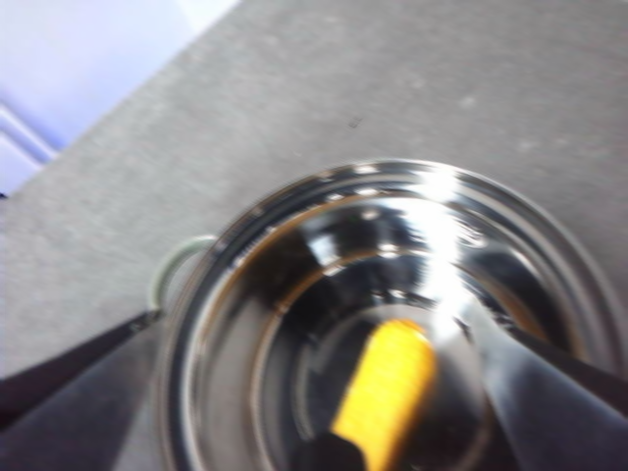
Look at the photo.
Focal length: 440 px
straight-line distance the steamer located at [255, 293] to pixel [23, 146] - 114.2 centimeters
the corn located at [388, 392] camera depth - 24.8 centimeters
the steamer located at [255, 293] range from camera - 29.8 centimeters
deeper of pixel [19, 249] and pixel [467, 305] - pixel [19, 249]
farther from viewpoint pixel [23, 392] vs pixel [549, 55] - pixel [549, 55]
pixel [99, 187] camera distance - 54.8 centimeters
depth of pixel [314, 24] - 60.7 centimeters
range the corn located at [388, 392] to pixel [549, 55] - 40.6 centimeters
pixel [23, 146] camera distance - 114.1 centimeters
